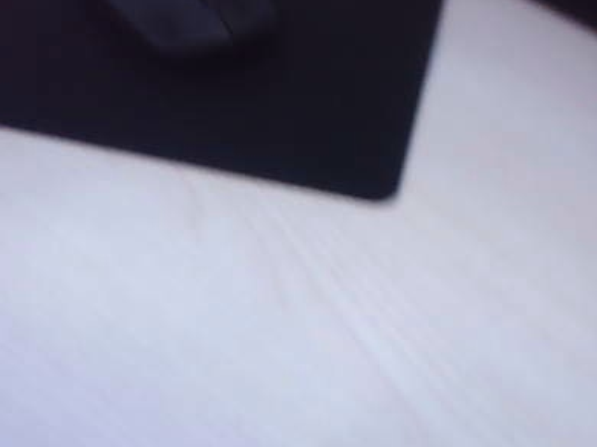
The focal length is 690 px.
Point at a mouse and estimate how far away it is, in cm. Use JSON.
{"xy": [190, 6], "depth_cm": 26.4}
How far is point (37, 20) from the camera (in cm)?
29.3
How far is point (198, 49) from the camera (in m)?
0.272
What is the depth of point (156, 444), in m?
0.180
